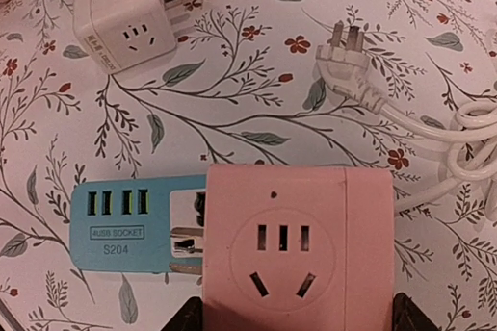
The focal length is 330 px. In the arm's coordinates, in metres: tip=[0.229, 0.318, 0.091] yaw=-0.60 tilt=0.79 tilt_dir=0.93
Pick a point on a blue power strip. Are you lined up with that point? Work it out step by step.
Blue power strip: at (119, 227)
Where the gripper would land if lowered vertically: (297, 313)
Gap right in the image ≈ -0.087 m
Gap up in the image ≈ 0.030 m
Image right, in the arm's axes = (cos(yaw), sin(yaw)) = (cos(-0.60), sin(-0.60)) = (0.825, -0.565)
Image up, in the arm's axes = (-sin(yaw), cos(yaw)) = (0.565, 0.825)
Move = gap right * image right + gap up * image up = -0.087 * (0.825, -0.565) + 0.030 * (0.565, 0.825) = (-0.055, 0.074) m
Target = tip + move = (0.229, 0.318) + (-0.055, 0.074) = (0.174, 0.392) m
Distance to move = sqrt((-0.055)^2 + 0.074^2) = 0.092 m
Lined up (within 0.02 m)? 0.092 >= 0.02, so no
